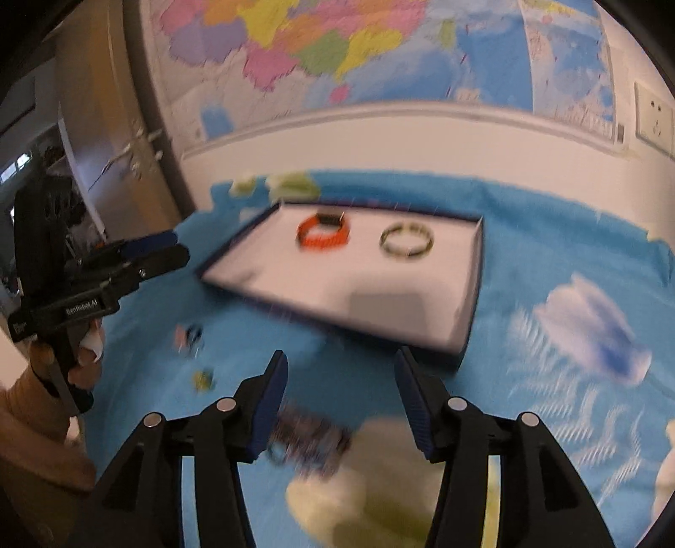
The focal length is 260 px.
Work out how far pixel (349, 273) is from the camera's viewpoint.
About 0.267 meters from the camera.
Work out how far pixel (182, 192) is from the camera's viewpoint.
About 0.628 meters from the camera.
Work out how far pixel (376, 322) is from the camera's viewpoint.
About 0.215 meters from the camera.
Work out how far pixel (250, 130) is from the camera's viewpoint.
About 0.418 meters from the camera.
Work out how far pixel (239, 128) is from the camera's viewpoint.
About 0.422 meters from the camera.
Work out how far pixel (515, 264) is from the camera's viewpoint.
About 0.230 meters from the camera.
